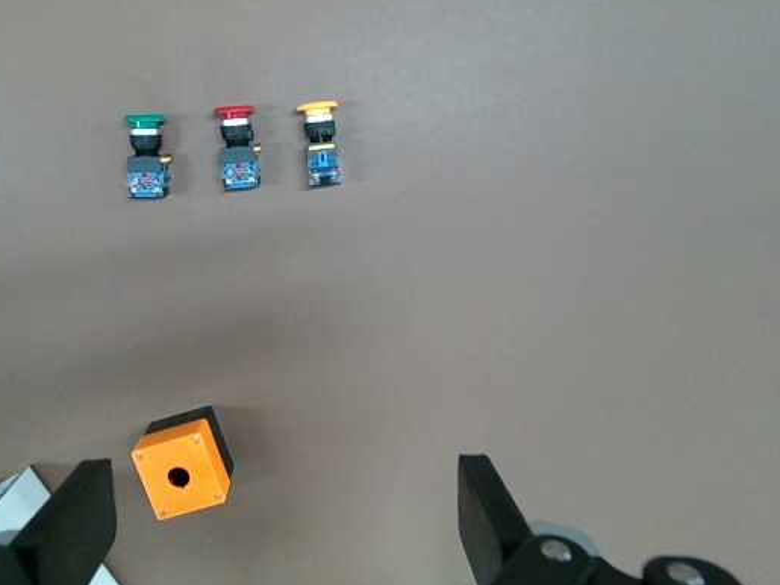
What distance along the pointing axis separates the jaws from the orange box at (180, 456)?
Estimated 385 millimetres.
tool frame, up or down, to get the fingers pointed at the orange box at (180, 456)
It's down in the gripper's frame.
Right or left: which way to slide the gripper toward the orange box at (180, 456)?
Hmm, left.
